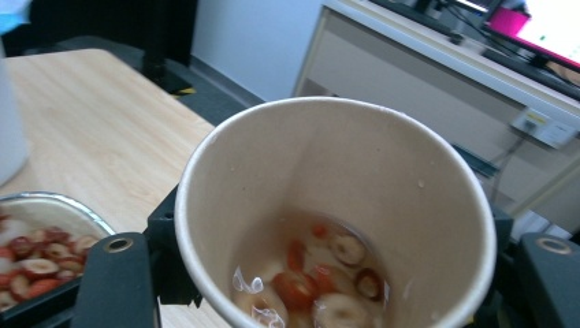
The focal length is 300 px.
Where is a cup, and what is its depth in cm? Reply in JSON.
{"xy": [333, 156], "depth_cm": 11.3}
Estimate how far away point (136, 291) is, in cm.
5.3
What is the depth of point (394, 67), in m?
1.314
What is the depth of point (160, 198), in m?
0.391
